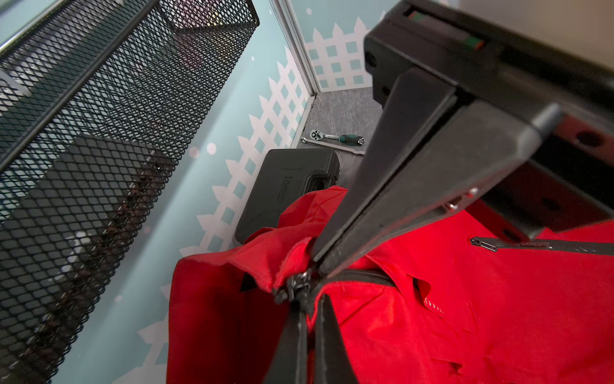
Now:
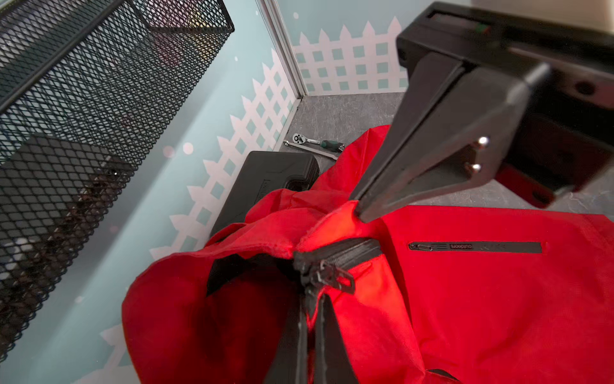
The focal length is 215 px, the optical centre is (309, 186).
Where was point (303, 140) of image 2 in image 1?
[321, 136]
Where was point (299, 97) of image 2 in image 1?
[313, 94]
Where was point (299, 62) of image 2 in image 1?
[312, 59]
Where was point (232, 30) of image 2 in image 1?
[257, 24]
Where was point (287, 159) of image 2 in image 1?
[306, 155]
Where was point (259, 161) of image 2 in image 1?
[278, 159]
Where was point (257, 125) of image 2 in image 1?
[274, 124]
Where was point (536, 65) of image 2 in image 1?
moved
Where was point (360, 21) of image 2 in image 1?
[375, 11]
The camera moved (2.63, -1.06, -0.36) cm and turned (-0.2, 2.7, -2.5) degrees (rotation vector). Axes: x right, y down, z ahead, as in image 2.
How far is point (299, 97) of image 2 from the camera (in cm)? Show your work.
In image 1: (313, 94)
Lens distortion: small
Without the rotation = (313, 94) rotated by (0.2, -2.7, 2.5) degrees = (307, 93)
Parallax in x = 307 - 299 = 8 px, too small to triangulate
Depth ≈ 74.6 cm
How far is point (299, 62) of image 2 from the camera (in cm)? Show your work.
In image 1: (312, 59)
Lens distortion: small, but non-square pixels can throw off triangulation
Depth ≈ 67.0 cm
